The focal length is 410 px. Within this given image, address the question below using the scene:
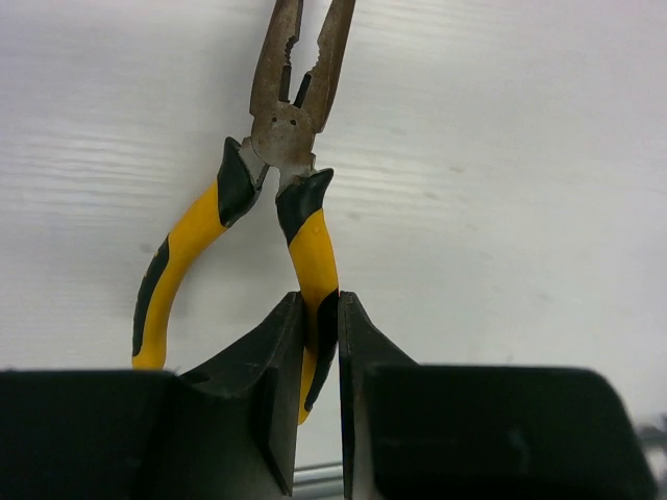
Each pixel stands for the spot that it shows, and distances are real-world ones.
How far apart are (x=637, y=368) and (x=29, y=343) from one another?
374 mm

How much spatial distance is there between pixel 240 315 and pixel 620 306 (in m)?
0.236

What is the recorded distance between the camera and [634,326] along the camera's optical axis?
27.0 cm

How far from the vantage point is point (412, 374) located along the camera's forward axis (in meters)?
0.034

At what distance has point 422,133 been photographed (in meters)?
0.171

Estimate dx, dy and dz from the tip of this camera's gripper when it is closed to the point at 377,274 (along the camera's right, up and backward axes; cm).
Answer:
(2.6, 0.7, -4.8)

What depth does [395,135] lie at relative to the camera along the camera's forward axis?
168 millimetres

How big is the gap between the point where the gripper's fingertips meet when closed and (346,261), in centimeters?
4.4

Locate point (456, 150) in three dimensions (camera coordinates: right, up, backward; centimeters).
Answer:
(5.3, 4.6, -17.9)

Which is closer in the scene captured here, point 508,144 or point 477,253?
point 508,144

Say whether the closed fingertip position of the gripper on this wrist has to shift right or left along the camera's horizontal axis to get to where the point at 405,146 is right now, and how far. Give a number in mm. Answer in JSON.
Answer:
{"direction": "right", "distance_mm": 35}

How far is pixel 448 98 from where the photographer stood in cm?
16.7

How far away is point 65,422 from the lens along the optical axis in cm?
3.2

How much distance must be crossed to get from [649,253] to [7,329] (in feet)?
1.088

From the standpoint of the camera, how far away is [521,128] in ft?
0.597

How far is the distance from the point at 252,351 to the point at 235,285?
95 millimetres

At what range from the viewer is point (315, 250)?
0.406 feet

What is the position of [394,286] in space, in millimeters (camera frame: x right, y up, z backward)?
(29, -15, -203)

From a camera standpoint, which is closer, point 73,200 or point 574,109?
point 73,200

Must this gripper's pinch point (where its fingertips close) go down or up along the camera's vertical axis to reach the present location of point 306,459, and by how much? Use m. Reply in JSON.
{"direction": "down", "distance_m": 0.108}

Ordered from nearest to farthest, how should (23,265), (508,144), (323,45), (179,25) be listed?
1. (323,45)
2. (179,25)
3. (23,265)
4. (508,144)

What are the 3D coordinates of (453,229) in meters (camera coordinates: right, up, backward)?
(0.057, 0.013, -0.197)

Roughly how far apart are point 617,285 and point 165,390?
0.923ft

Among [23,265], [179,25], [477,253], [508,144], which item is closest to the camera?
[179,25]

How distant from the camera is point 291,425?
10.5cm

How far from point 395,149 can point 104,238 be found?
4.79 inches

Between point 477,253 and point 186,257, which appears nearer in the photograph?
point 186,257
